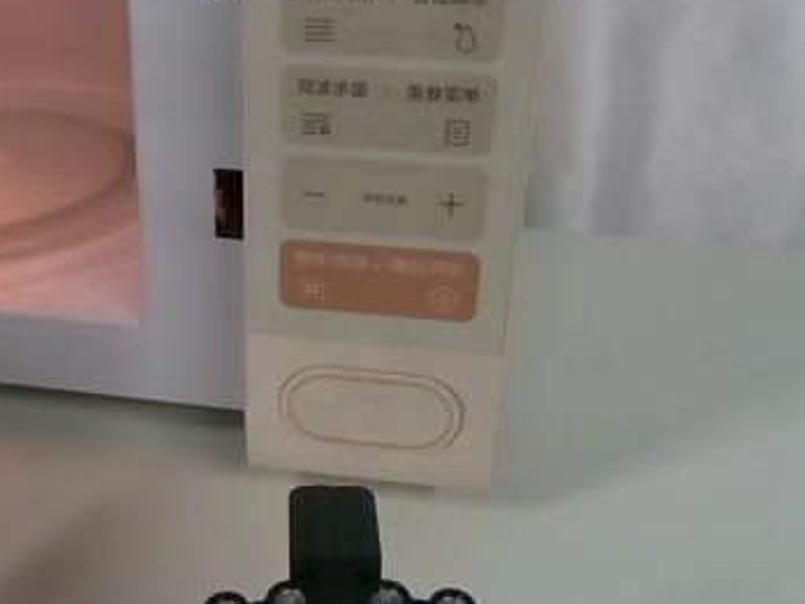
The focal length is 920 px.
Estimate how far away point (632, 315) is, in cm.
42.6
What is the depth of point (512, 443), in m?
0.339
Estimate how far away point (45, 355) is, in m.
0.331
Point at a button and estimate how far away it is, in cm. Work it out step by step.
Position in the image: (329, 403)
Edge pixels: (280, 399), (462, 418)
Span in pixels = sqrt((462 - 280)^2 + (418 - 399)^2) = 183 px
Real span ≈ 5.8 cm
Distance from the camera = focal length * real span / span in pixels = 920 * 5.8 / 183 = 29.2 cm
